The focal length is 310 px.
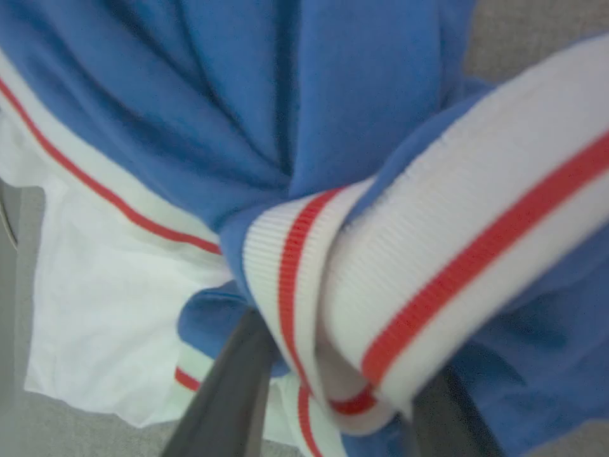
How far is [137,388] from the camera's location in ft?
0.434

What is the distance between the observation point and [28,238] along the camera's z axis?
177mm

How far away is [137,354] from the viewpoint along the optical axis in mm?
133

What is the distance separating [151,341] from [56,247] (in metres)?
0.069

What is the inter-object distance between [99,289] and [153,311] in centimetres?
3.0

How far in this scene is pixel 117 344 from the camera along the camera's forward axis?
137 millimetres

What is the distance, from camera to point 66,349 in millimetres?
150

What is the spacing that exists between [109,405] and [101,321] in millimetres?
34

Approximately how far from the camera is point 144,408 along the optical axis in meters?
0.133

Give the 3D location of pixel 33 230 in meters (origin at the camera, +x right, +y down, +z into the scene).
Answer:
(-0.138, 0.001, 0.173)

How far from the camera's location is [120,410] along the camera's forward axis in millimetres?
136

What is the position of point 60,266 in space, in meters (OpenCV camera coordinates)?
(-0.109, 0.017, 0.153)

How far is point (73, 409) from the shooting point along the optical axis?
0.154 meters

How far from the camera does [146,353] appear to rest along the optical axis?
0.132 metres

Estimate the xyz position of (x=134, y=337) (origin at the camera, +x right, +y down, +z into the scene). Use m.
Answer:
(-0.067, 0.043, 0.134)
